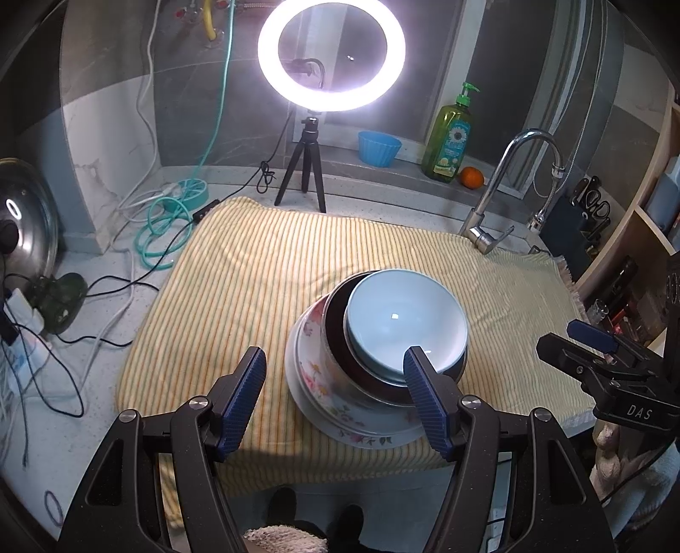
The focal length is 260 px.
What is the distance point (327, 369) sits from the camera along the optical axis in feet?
0.830

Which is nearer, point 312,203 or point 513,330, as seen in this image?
point 513,330

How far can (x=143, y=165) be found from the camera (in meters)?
0.465

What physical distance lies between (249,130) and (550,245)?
2.964 feet

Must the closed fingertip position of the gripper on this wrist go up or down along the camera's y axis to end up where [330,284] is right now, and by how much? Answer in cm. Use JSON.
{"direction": "up", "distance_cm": 3.2}

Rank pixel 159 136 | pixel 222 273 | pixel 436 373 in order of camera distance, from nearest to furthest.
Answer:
pixel 436 373
pixel 222 273
pixel 159 136

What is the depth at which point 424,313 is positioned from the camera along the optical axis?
22.7 cm

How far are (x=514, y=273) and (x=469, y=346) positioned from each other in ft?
0.893

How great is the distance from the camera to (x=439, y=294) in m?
0.235

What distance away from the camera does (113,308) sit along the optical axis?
0.310 m

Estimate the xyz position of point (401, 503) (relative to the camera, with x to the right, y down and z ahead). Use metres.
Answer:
(0.272, 0.913, 0.767)

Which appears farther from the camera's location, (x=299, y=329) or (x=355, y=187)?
(x=355, y=187)

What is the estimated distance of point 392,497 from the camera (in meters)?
0.788

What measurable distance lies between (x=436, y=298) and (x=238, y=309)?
0.795 feet

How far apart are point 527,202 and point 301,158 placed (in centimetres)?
74.5

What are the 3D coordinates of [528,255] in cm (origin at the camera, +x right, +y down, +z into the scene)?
(50.4, -7.0, 54.4)

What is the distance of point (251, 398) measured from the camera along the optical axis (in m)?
0.094

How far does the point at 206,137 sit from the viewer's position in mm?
508

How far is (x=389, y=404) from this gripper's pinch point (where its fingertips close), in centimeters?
8.2

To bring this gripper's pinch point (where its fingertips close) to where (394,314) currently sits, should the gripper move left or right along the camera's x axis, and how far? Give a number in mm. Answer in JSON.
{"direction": "right", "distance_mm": 52}

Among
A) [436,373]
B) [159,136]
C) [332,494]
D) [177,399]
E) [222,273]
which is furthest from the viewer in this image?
[332,494]

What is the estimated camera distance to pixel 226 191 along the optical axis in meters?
0.571

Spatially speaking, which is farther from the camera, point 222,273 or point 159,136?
point 159,136

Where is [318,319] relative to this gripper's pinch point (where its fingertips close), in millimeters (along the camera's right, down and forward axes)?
(-18, 4, 148)

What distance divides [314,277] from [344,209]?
0.268 meters

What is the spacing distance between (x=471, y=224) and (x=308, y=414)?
1.642ft

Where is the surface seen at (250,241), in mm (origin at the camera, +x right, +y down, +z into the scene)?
(-140, -68, 413)
